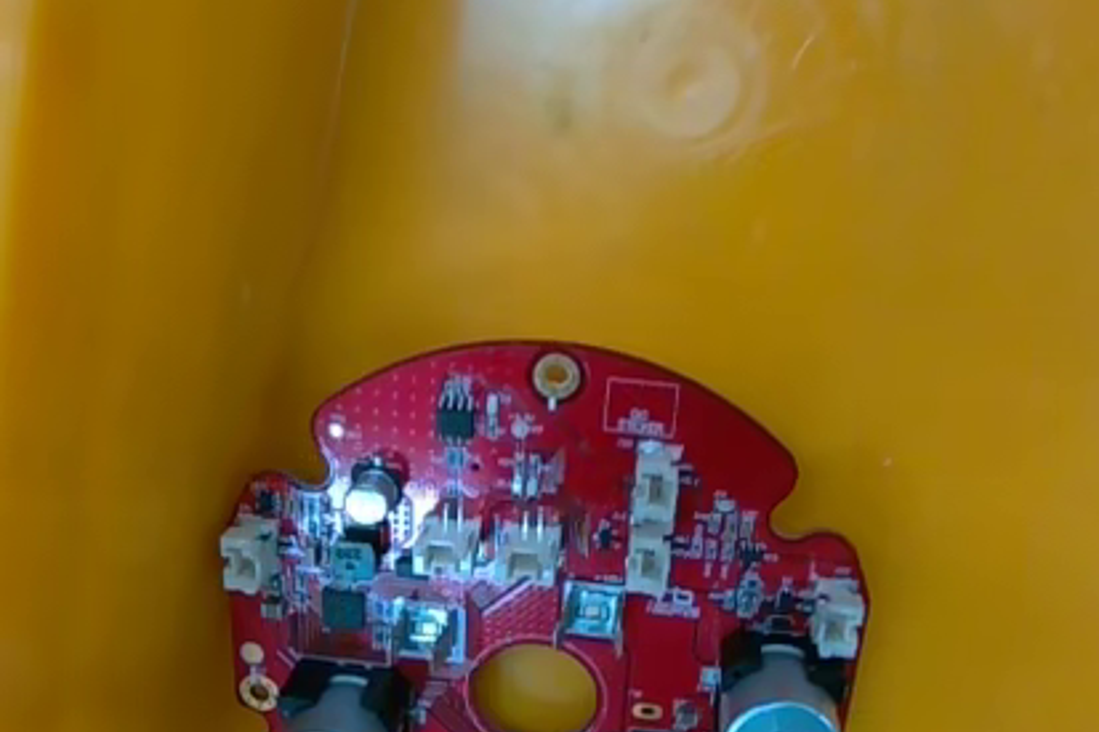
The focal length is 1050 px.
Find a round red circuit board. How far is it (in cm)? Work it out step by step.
Location: (645, 528)
Endpoints: (232, 614), (866, 614)
Size in the image = 866 - 232 = 634 px
Real size ≈ 9.1 cm
Depth = focal length × real size / size in the image = 1050 × 9.1 / 634 = 15.1 cm
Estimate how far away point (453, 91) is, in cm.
14.4
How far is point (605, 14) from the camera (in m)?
0.141
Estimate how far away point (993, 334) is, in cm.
14.8
